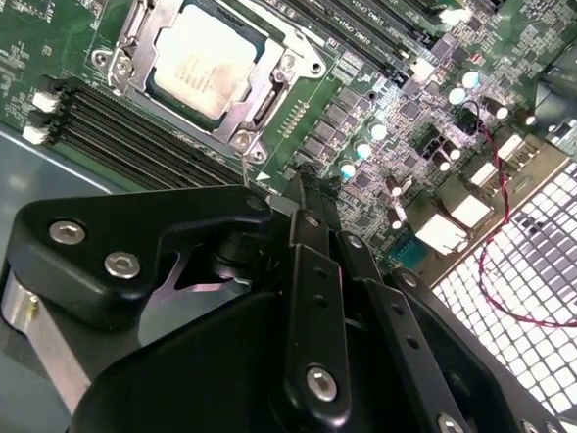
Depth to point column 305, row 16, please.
182 mm
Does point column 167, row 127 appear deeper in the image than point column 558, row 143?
Yes
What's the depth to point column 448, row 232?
206 mm
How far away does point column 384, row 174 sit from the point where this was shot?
222 mm
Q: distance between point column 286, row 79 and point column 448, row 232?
115 mm
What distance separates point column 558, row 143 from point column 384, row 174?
83 mm
